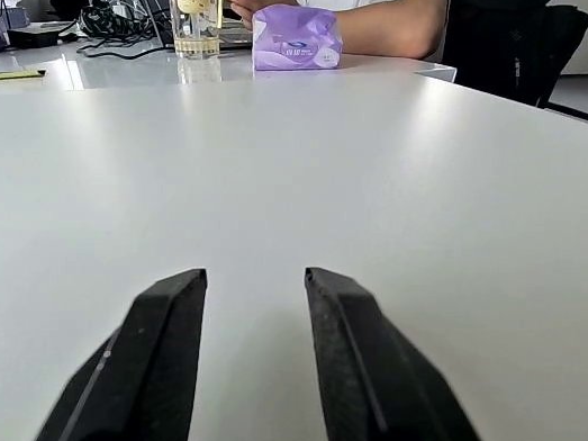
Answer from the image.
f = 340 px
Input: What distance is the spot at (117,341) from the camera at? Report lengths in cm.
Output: Looking through the camera, the spot at (117,341) is about 5.9 centimetres away.
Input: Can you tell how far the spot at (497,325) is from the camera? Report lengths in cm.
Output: The distance from the camera to the spot at (497,325) is 13.0 centimetres.
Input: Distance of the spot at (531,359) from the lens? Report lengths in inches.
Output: The camera is separated from the spot at (531,359) by 4.7 inches.
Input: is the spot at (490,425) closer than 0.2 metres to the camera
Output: yes
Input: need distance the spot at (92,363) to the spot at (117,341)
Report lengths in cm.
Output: The direct distance between the spot at (92,363) and the spot at (117,341) works out to 0.5 centimetres.
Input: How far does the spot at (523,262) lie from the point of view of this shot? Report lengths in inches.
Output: The spot at (523,262) sits 6.5 inches from the camera.
